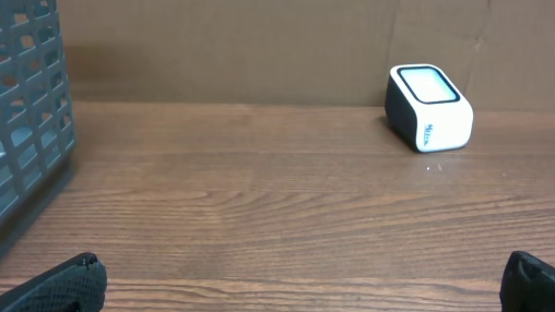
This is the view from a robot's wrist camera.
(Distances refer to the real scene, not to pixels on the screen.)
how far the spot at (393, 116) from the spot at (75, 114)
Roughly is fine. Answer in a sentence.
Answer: I'd say 0.50 metres.
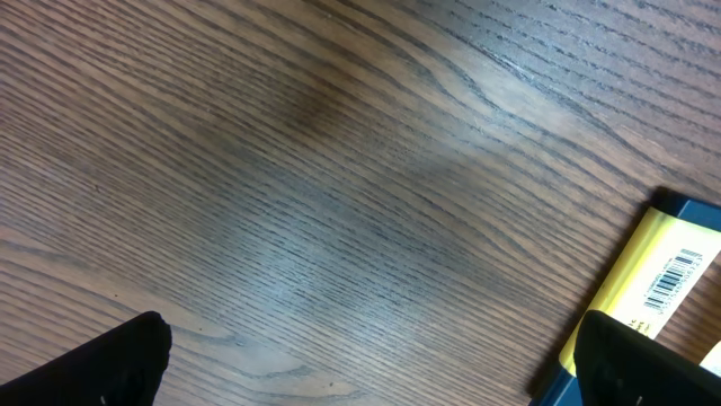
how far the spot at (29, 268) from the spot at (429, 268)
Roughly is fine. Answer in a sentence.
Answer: I'd say 0.20 metres.
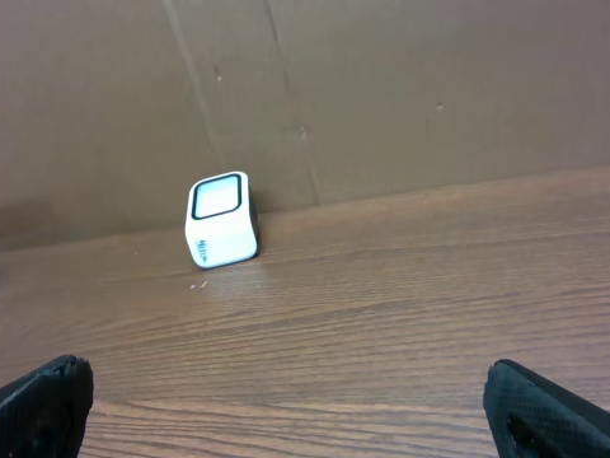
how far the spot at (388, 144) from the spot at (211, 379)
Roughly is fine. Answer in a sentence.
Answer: I'd say 0.39 metres.
